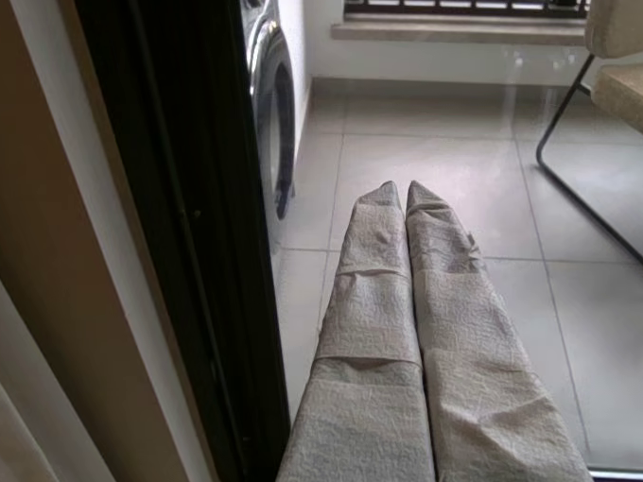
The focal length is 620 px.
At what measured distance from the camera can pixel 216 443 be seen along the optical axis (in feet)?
3.373

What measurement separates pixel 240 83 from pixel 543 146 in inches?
58.84

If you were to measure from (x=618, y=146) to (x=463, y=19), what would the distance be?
2.128 feet

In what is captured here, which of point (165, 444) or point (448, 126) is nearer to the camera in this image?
point (165, 444)

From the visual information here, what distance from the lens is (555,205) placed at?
1733mm

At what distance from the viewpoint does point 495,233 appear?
1668mm

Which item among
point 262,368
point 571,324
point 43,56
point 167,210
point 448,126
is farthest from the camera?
point 448,126

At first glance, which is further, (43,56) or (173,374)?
(173,374)

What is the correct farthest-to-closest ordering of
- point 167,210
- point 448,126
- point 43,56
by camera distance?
point 448,126 → point 167,210 → point 43,56

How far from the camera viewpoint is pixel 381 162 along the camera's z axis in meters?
1.885

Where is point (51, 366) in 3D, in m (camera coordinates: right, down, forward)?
(-0.315, 0.148, 0.737)

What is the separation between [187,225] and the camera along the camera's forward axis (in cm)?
74.3

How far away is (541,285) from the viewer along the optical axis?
5.044 ft

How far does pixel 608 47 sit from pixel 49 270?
150.4cm

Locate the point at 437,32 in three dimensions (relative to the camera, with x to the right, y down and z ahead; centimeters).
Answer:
(37.8, -67.2, 199.0)

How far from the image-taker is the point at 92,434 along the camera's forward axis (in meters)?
0.837

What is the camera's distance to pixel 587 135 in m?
1.928

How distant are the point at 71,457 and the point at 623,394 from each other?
112.1cm

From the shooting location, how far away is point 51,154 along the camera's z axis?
533mm

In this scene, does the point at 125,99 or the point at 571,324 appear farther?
the point at 571,324

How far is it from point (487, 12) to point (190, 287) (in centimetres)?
167.1

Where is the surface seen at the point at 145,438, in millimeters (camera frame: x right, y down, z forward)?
(-238, 270, 849)

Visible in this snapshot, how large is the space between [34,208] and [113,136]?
0.105 metres
